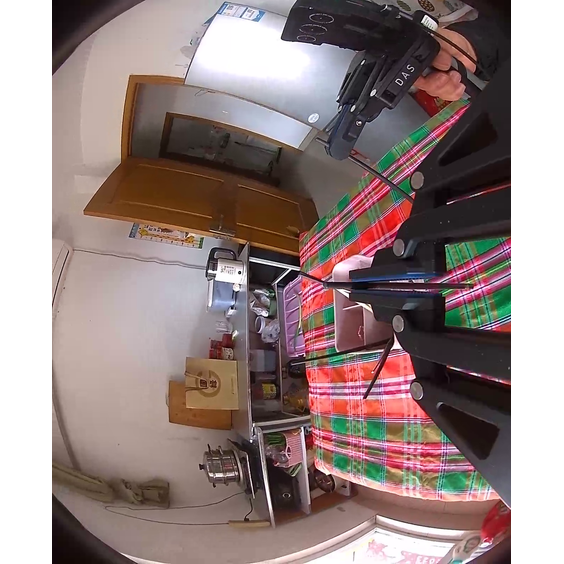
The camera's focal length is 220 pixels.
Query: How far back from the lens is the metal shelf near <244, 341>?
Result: Approx. 1.16 m
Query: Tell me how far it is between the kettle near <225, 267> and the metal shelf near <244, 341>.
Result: Approx. 0.45 m
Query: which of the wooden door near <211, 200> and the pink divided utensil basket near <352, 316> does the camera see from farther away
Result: The wooden door
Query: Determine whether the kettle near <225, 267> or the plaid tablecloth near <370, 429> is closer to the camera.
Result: The plaid tablecloth
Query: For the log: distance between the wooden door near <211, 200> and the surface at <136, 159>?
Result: Approx. 0.91 m
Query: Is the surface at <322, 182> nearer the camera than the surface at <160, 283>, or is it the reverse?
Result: The surface at <160, 283>
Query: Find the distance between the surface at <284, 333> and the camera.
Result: Approx. 1.58 m
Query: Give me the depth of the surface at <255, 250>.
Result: Approx. 1.46 m
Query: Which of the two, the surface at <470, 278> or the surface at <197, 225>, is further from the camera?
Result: The surface at <197, 225>
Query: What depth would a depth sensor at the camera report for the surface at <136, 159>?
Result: Approx. 1.24 m
